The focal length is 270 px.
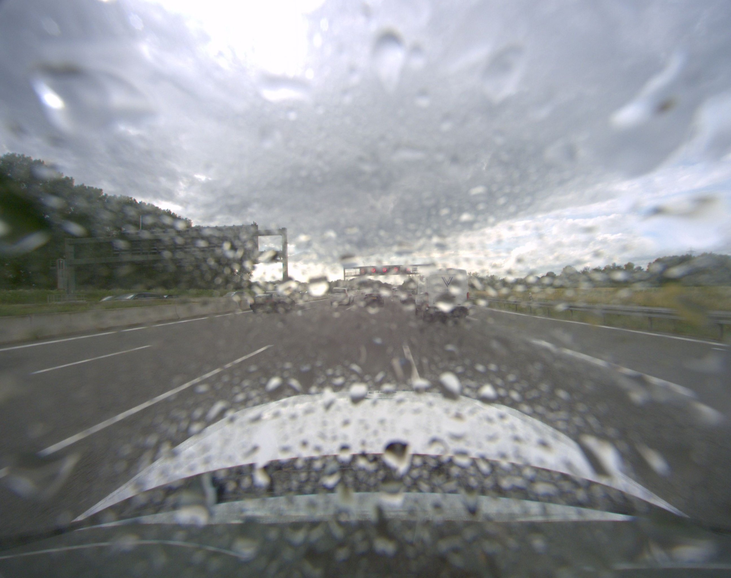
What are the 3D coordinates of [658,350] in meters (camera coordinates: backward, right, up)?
(-6.51, 6.85, -1.50)

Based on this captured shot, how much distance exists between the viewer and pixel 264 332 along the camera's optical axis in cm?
1033

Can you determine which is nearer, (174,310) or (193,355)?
(193,355)

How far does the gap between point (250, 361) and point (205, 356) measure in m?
1.19

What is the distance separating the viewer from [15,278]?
61.8m

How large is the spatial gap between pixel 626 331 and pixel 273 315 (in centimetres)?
1702

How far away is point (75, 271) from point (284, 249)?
31263 millimetres

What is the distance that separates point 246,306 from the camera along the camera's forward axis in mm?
16677

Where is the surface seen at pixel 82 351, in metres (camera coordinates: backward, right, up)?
(-7.10, -7.47, -1.64)

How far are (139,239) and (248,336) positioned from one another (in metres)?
41.4

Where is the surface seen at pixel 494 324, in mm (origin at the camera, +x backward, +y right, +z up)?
(-11815, 5363, -1567)

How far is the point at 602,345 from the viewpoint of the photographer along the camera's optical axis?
23.2ft

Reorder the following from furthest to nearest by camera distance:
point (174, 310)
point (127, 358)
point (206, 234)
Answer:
point (206, 234)
point (174, 310)
point (127, 358)

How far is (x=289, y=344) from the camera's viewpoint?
772 centimetres

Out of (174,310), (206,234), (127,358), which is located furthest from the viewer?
(206,234)

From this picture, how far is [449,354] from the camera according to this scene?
21.0ft

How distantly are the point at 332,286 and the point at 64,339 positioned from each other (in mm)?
17938

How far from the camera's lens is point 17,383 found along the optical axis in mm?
4869

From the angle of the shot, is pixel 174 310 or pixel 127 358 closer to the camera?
pixel 127 358

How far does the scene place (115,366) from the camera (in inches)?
226

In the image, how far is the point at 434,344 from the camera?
25.0 ft

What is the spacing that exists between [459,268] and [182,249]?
135 feet

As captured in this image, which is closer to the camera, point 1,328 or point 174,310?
point 1,328
